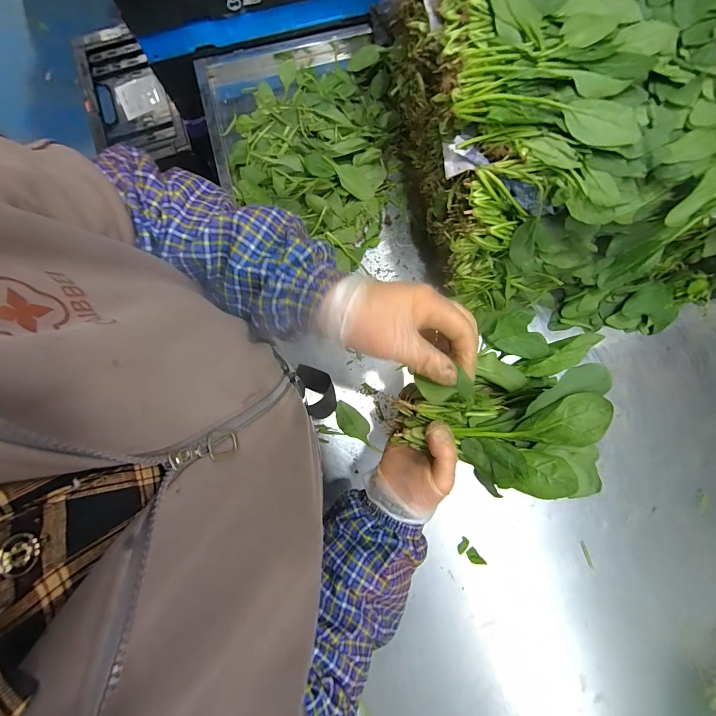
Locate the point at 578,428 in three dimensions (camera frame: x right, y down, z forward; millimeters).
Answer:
(172, 55, 269)

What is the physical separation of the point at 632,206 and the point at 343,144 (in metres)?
0.400

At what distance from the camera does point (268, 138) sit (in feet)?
1.851

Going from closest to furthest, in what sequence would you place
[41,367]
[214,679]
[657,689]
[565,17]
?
[41,367], [214,679], [565,17], [657,689]

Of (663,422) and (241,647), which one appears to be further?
(663,422)

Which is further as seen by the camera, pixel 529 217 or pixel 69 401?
pixel 529 217

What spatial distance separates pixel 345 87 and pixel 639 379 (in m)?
0.689

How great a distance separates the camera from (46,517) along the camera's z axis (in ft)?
0.458

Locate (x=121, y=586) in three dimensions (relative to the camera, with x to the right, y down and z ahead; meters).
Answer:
(-0.094, 0.091, 0.138)

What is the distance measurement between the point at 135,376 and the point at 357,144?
1.684 feet

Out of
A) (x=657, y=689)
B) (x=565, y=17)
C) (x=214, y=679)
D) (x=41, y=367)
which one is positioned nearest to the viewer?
(x=41, y=367)

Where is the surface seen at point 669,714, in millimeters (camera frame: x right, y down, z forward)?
(421, 483, 466)

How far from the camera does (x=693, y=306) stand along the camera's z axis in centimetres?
56.7

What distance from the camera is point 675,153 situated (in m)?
0.340

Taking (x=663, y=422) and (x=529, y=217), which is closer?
(x=529, y=217)

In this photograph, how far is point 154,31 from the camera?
551 mm

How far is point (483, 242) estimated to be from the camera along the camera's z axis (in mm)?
423

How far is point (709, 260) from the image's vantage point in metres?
0.544

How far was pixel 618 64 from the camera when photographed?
35.4 cm

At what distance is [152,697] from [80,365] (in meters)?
0.153

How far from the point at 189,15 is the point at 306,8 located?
184mm

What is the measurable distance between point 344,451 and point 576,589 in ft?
1.287

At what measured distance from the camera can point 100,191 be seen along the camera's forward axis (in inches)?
10.05
